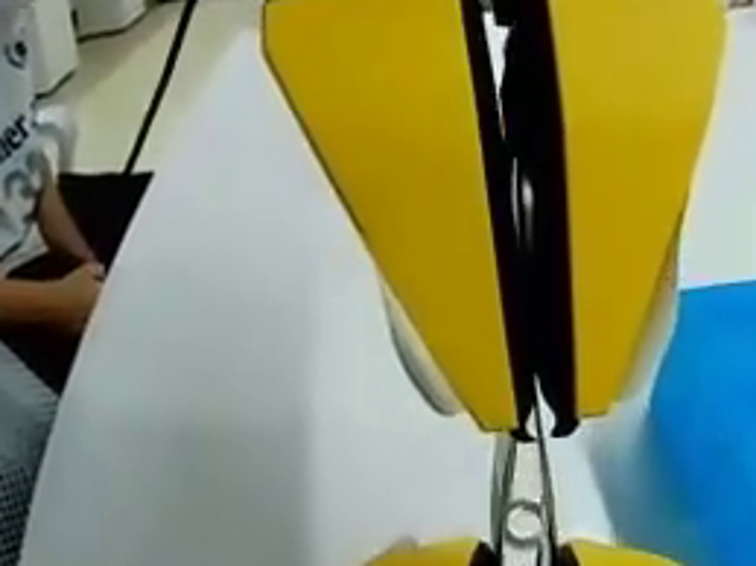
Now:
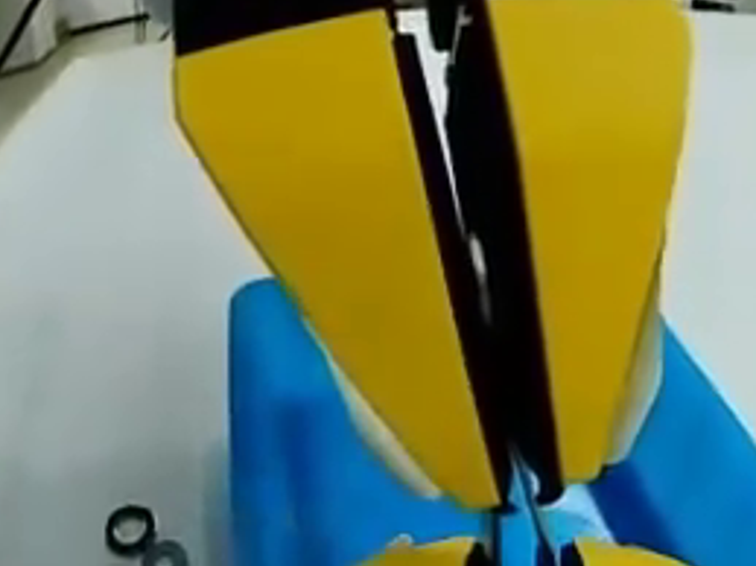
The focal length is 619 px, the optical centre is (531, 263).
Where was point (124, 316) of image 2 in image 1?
hidden
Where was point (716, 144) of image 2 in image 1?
out of view
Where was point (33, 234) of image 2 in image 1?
[279, 214]
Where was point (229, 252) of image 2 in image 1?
hidden
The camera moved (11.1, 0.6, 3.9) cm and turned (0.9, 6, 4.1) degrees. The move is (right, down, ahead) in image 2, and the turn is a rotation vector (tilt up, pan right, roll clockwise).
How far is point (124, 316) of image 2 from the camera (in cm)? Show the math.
Same point in image 1: hidden, so can't triangulate
Depth ≈ 22.8 cm
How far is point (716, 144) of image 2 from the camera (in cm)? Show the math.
Same point in image 1: out of view, so can't triangulate
Depth ≈ 41.6 cm
